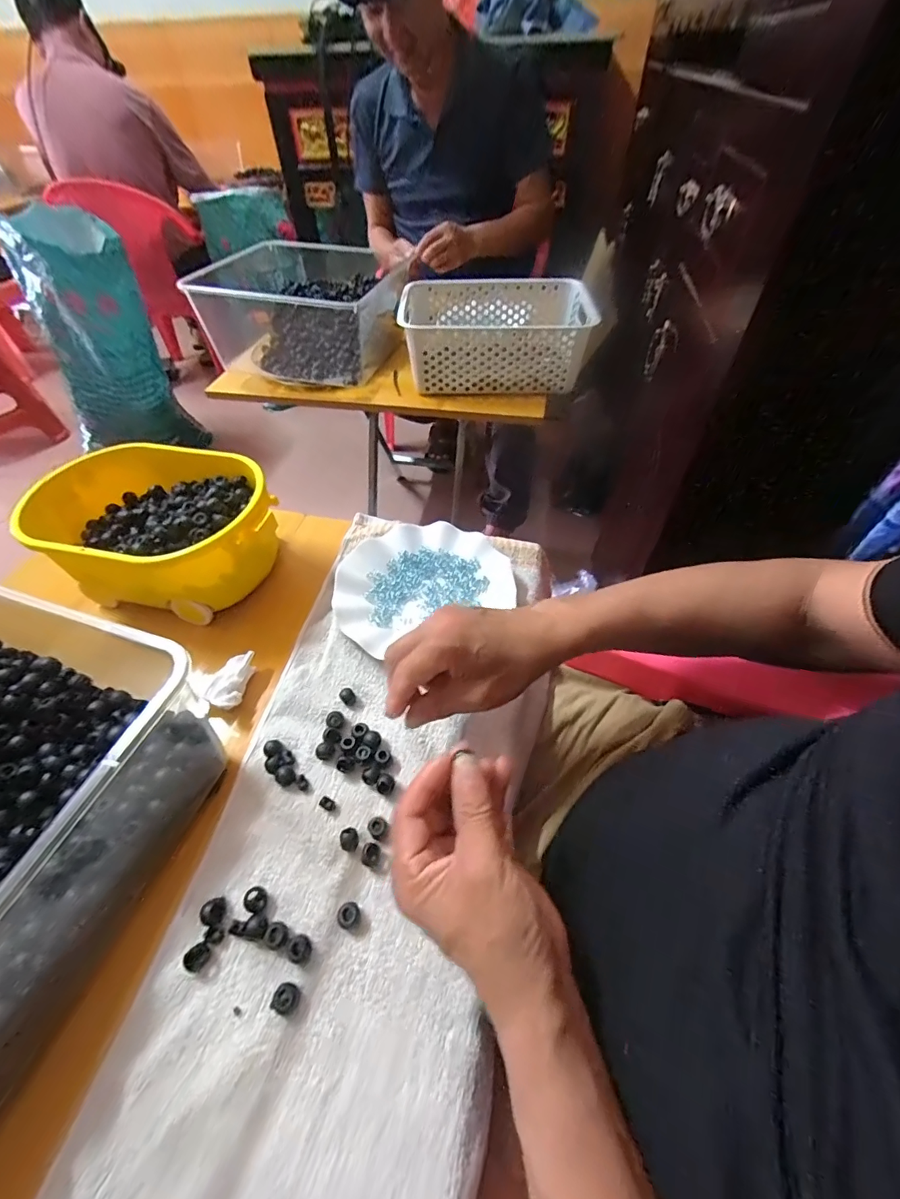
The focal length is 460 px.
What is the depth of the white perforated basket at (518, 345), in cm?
78.9
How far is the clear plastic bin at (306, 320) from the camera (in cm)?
84.0
